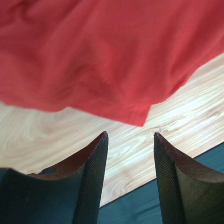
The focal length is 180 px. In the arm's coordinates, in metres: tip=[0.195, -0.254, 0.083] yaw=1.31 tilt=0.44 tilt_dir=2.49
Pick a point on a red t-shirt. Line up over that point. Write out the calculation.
Red t-shirt: pixel (110, 51)
Where the gripper would land: (119, 103)
Error right in the picture ~ -0.009 m
Error up in the picture ~ 0.059 m
Picture right, in the arm's axes = (cos(yaw), sin(yaw)) = (cos(1.31), sin(1.31)) = (0.258, 0.966)
Picture up, in the arm's axes = (-sin(yaw), cos(yaw)) = (-0.966, 0.258)
Move = error right * picture right + error up * picture up = -0.009 * (0.258, 0.966) + 0.059 * (-0.966, 0.258) = (-0.059, 0.007) m
Goal = tip + move = (0.195, -0.254) + (-0.059, 0.007) = (0.136, -0.247) m
Length of the move = sqrt((-0.059)**2 + 0.007**2) = 0.059 m
Lined up already (within 0.02 m)? 0.059 >= 0.02, so no
